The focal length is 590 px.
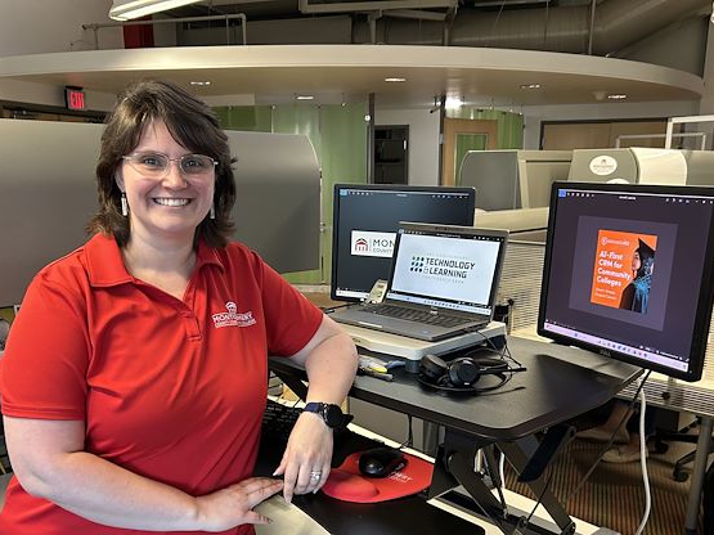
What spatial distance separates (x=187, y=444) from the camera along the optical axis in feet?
3.41

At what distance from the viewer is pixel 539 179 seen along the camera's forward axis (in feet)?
10.1

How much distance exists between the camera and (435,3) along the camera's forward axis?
5782mm

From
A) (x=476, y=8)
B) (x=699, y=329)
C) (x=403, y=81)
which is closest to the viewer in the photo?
(x=699, y=329)

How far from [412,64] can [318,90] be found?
1660mm

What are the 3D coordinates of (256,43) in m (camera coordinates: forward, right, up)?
(7.97, -1.37, 3.05)

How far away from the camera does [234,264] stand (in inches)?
49.1

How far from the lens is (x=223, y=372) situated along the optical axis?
1077mm

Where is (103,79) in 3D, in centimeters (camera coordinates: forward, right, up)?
(559, -242, 180)

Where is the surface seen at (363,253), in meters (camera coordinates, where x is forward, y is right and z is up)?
(1.86, 0.02, 0.04)

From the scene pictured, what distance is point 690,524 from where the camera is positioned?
2012 millimetres

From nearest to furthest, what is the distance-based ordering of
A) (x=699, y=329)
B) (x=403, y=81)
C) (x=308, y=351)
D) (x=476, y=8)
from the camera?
(x=699, y=329) → (x=308, y=351) → (x=403, y=81) → (x=476, y=8)

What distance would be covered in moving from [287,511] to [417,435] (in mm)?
701

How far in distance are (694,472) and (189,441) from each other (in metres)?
1.80

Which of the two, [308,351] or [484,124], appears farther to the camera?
[484,124]

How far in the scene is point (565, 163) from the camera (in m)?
3.23

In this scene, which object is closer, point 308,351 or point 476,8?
point 308,351

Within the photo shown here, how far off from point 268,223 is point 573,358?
0.89 metres

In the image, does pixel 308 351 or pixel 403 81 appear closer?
pixel 308 351

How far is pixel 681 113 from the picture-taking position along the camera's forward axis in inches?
289

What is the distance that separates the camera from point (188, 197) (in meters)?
1.07

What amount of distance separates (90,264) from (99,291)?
5 cm

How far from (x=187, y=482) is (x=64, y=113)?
5.90m
